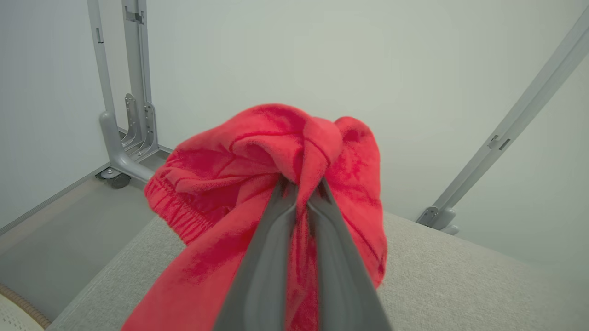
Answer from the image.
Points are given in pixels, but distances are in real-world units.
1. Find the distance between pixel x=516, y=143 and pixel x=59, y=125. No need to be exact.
Roughly 112 cm
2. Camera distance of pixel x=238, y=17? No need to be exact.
Roughly 57 cm
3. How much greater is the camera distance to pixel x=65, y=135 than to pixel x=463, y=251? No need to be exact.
Roughly 13 cm
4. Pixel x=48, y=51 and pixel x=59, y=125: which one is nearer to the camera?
Pixel x=48, y=51
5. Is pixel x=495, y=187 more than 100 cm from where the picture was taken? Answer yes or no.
No
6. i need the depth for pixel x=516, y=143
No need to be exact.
Roughly 54 cm
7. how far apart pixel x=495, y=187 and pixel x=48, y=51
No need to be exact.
Roughly 112 cm
